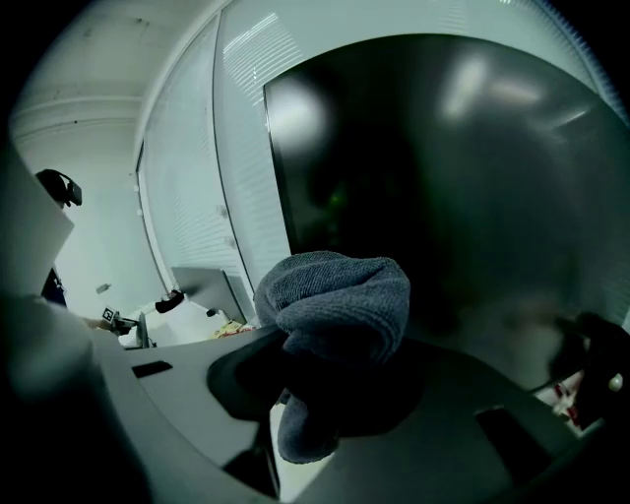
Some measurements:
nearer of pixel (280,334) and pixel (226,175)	pixel (280,334)
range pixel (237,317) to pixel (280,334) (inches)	22.8
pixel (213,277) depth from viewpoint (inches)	20.3
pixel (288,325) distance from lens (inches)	2.9
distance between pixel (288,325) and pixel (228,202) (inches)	17.4
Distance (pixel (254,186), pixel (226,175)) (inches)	4.7
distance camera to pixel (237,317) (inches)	20.8
